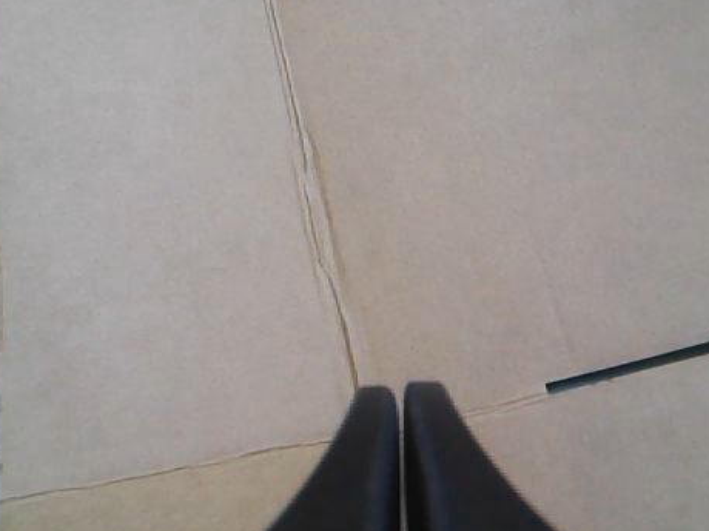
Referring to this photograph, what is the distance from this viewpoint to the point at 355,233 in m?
0.26

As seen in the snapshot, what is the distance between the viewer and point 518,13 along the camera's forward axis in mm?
285

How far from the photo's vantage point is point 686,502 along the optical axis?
21.2 cm

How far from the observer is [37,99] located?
30.0 cm

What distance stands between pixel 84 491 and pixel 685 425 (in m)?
0.18

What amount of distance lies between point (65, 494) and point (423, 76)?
0.18 metres

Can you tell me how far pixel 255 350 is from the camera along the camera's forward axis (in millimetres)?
249

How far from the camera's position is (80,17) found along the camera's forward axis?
31.3 cm

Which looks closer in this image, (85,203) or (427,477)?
(427,477)

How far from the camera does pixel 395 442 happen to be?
9.8cm

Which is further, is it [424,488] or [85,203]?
[85,203]

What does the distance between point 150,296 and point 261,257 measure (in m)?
0.04

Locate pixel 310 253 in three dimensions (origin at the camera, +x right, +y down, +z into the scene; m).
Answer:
(-0.015, -0.004, 0.259)

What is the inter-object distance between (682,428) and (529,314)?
0.05 metres

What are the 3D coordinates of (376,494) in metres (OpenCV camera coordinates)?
(0.003, 0.025, 0.085)

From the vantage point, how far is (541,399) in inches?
9.00

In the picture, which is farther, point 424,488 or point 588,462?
point 588,462

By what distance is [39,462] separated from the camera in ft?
0.80

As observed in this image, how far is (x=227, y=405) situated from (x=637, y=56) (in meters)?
0.19

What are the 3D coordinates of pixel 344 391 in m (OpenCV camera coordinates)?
(-0.003, 0.039, 0.239)

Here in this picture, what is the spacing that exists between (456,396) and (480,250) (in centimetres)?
4.9
